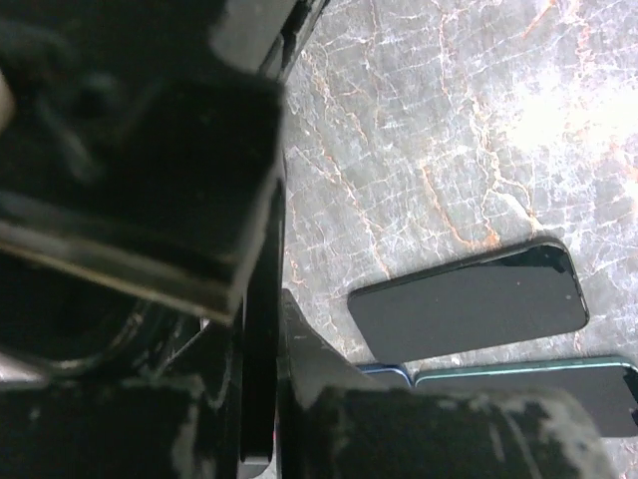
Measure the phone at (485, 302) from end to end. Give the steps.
Physical size ≈ 14.5 cm
Opposite edges: (362, 335), (577, 279)
Apparent size = √((577 − 362)² + (335 − 279)²) = 222 px
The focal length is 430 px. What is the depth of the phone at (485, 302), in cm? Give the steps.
Depth = focal length × physical size / apparent size = 430 × 14.5 / 222 = 28.1 cm
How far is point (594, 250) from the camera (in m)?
0.262
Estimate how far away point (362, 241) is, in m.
0.304
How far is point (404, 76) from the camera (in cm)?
24.6
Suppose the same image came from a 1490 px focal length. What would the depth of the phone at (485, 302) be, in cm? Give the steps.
Depth = focal length × physical size / apparent size = 1490 × 14.5 / 222 = 97.3 cm
